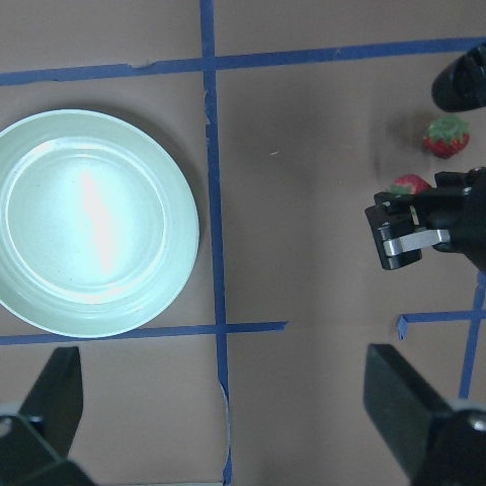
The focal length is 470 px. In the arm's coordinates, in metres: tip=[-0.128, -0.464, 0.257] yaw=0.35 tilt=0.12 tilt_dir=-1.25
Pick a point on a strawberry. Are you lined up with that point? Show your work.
Strawberry: pixel (447, 139)
Where the gripper would land: (208, 190)
Error right in the picture ~ 0.181 m
Error up in the picture ~ 0.043 m
Picture right, in the arm's axes = (cos(yaw), sin(yaw)) = (cos(0.35), sin(0.35)) = (0.939, 0.343)
Picture up, in the arm's axes = (-sin(yaw), cos(yaw)) = (-0.343, 0.939)
Move = error right * picture right + error up * picture up = 0.181 * (0.939, 0.343) + 0.043 * (-0.343, 0.939) = (0.155, 0.102) m
Target = tip + move = (-0.128, -0.464) + (0.155, 0.102) = (0.027, -0.362) m
Length of the move = sqrt(0.155**2 + 0.102**2) = 0.186 m
Lined up (within 0.02 m)? 0.186 >= 0.02, so no
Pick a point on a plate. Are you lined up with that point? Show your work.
Plate: pixel (80, 218)
Where the gripper would land: (208, 190)
Error right in the picture ~ -0.111 m
Error up in the picture ~ -0.020 m
Picture right, in the arm's axes = (cos(yaw), sin(yaw)) = (cos(0.35), sin(0.35)) = (0.939, 0.343)
Picture up, in the arm's axes = (-sin(yaw), cos(yaw)) = (-0.343, 0.939)
Move = error right * picture right + error up * picture up = -0.111 * (0.939, 0.343) + (-0.020) * (-0.343, 0.939) = (-0.097, -0.057) m
Target = tip + move = (-0.128, -0.464) + (-0.097, -0.057) = (-0.225, -0.521) m
Length of the move = sqrt((-0.097)**2 + (-0.057)**2) = 0.113 m
Lined up (within 0.02 m)? 0.113 >= 0.02, so no
